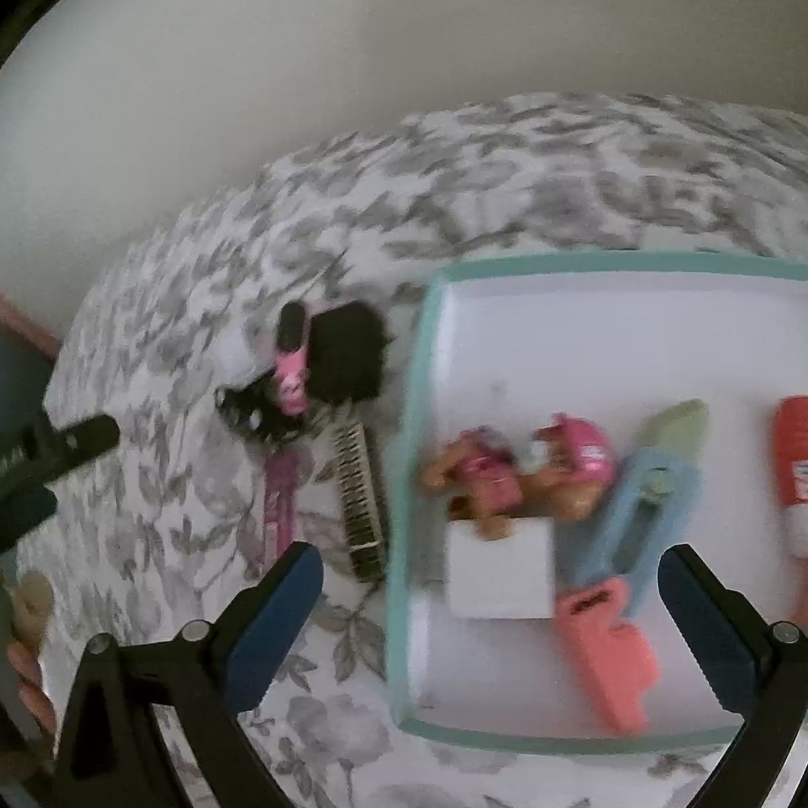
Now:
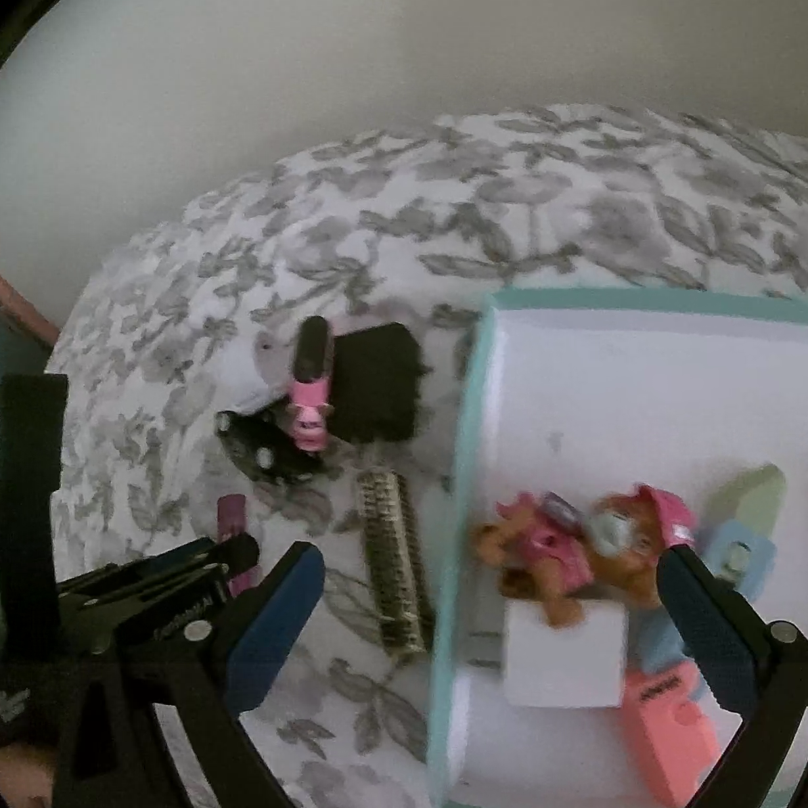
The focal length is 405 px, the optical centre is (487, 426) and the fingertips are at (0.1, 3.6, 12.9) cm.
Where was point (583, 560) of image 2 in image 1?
[512, 481]
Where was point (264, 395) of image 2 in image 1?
[254, 370]
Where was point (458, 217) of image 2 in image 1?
[417, 207]
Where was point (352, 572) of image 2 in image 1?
[329, 513]
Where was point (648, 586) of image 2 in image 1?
[567, 500]
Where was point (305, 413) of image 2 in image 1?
[287, 380]
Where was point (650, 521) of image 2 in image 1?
[564, 443]
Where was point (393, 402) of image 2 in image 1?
[360, 367]
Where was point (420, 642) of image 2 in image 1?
[382, 566]
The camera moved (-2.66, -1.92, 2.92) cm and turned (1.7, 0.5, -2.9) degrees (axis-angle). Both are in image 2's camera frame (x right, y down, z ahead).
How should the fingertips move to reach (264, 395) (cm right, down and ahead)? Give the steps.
Same point in image 1: (254, 370)
Lens distortion: too large to triangulate
Depth by eye: about 18.3 cm
Right of the camera: about -11.3 cm
Down from the camera: about -1.6 cm
From the fingertips = (right, down, depth) - fingertips = (-11.3, -1.6, 18.3) - (0.1, 3.6, 12.9) = (-11.4, -5.2, 5.4) cm
If I closed now, would that point be between the fingertips? no
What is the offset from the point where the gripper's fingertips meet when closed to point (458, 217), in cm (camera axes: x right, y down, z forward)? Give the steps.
Same point in image 1: (417, 207)
Lens distortion: too large to triangulate
Depth by eye: about 23.7 cm
Right of the camera: about -1.9 cm
Down from the camera: about -13.6 cm
From the fingertips = (right, down, depth) - fingertips = (-1.9, -13.6, 23.7) - (0.1, 3.6, 12.9) = (-2.0, -17.2, 10.8) cm
If I closed now, would that point be between the fingertips? no
